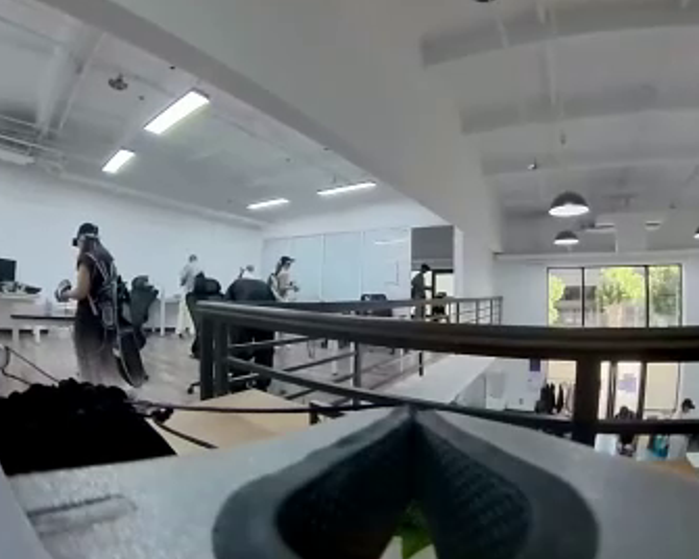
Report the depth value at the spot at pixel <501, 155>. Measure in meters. It's 4.304 m away.
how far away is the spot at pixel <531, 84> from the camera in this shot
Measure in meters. 2.899 m or so.
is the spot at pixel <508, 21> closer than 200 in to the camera yes
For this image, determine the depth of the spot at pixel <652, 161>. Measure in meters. Around 3.048 m.
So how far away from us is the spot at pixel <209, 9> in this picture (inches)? The camera is 47.9 in from the spot at pixel <209, 9>.
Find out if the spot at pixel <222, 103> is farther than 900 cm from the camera no
